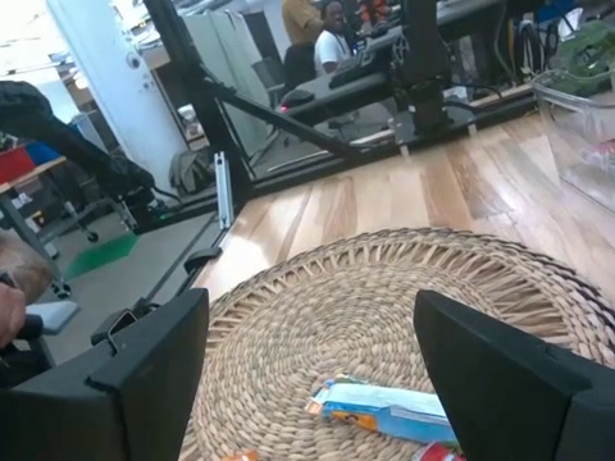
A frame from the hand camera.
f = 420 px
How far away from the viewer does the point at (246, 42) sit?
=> 3.646 m
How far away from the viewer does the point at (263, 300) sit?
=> 0.450 m
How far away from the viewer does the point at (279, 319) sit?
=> 0.409 m
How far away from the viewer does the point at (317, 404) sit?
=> 0.286 m
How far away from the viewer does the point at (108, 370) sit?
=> 0.060 m
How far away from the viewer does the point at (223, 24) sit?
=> 3.533 m
